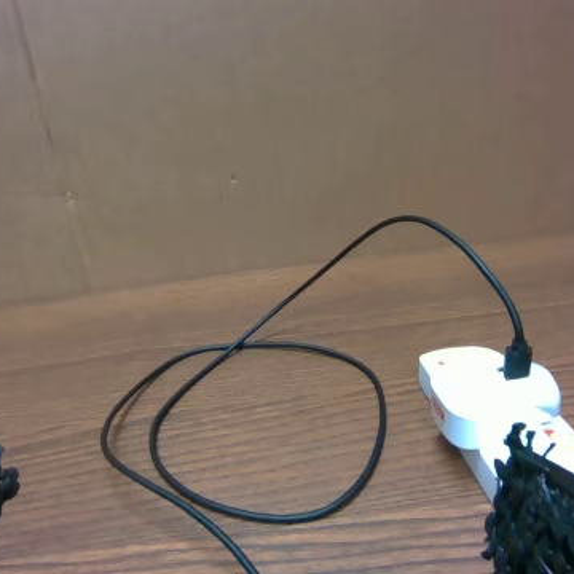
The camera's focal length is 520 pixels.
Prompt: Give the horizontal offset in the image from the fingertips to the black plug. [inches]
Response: About 6.0in to the right.

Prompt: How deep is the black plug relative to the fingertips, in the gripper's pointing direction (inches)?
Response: 7.2in ahead.

